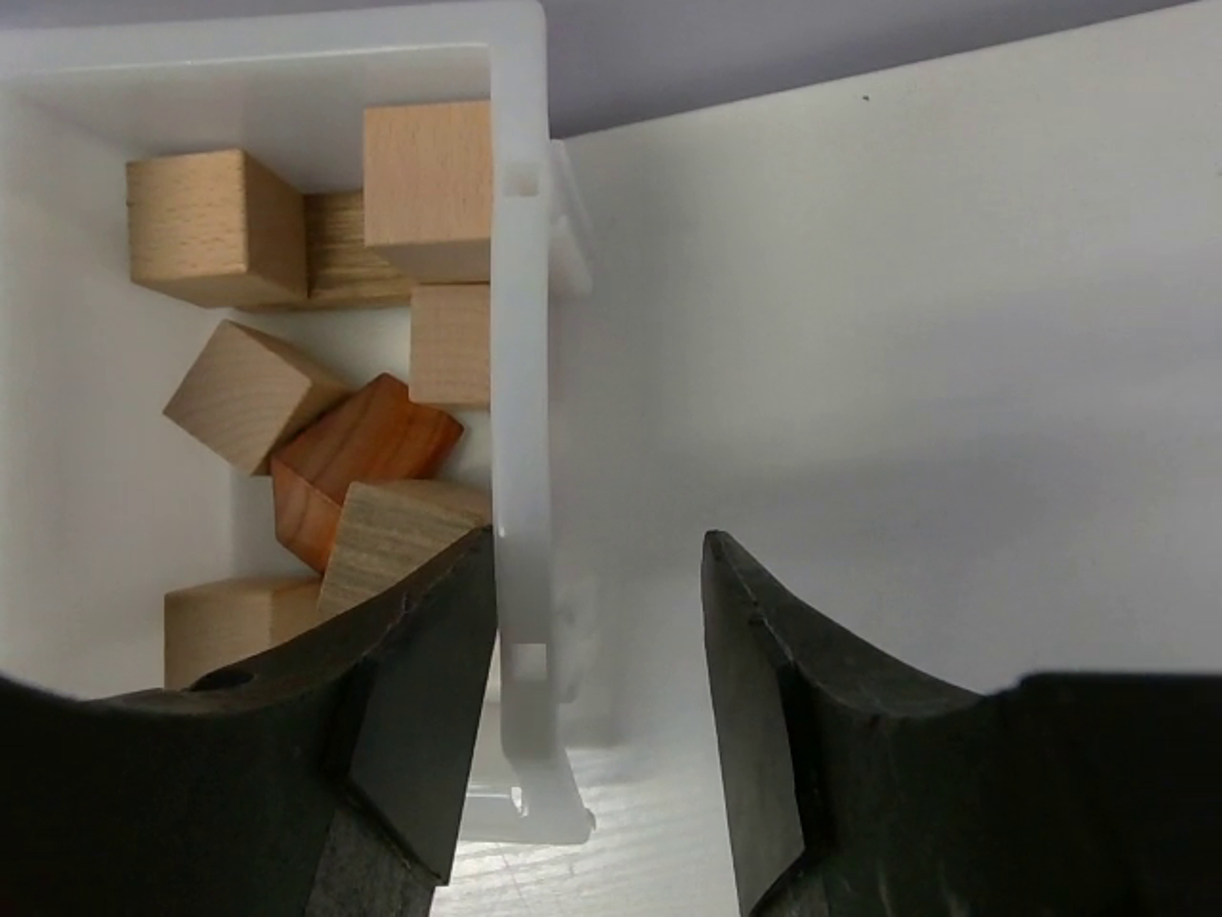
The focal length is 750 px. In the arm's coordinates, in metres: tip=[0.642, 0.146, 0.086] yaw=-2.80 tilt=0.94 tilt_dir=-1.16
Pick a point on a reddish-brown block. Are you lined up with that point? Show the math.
Reddish-brown block: pixel (379, 438)
Going straight down, the gripper lands at: (631, 533)
Offset right in the picture ≈ -0.065 m
Offset up in the picture ≈ 0.026 m
Picture right, in the arm's axes = (cos(yaw), sin(yaw)) = (cos(-2.80), sin(-2.80)) = (-0.942, -0.335)
Picture up, in the arm's axes = (-sin(yaw), cos(yaw)) = (0.335, -0.942)
Move = offset right * picture right + offset up * picture up = -0.065 * (-0.942, -0.335) + 0.026 * (0.335, -0.942) = (0.070, -0.003) m
New position = tip + move = (0.642, 0.146) + (0.070, -0.003) = (0.712, 0.143) m
Distance to move = sqrt(0.070^2 + (-0.003)^2) = 0.070 m
Lined up (within 0.02 m)? 0.070 >= 0.02, so no
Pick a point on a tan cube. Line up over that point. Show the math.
Tan cube: pixel (214, 218)
Going straight down, the gripper lands at: (631, 533)
Offset right in the picture ≈ -0.092 m
Offset up in the picture ≈ 0.075 m
Picture right, in the arm's axes = (cos(yaw), sin(yaw)) = (cos(-2.80), sin(-2.80)) = (-0.942, -0.335)
Picture up, in the arm's axes = (-sin(yaw), cos(yaw)) = (0.335, -0.942)
Move = offset right * picture right + offset up * picture up = -0.092 * (-0.942, -0.335) + 0.075 * (0.335, -0.942) = (0.112, -0.040) m
New position = tip + move = (0.642, 0.146) + (0.112, -0.040) = (0.754, 0.106) m
Distance to move = sqrt(0.112^2 + (-0.040)^2) = 0.119 m
Lined up before the move (within 0.02 m)? 0.119 >= 0.02, so no
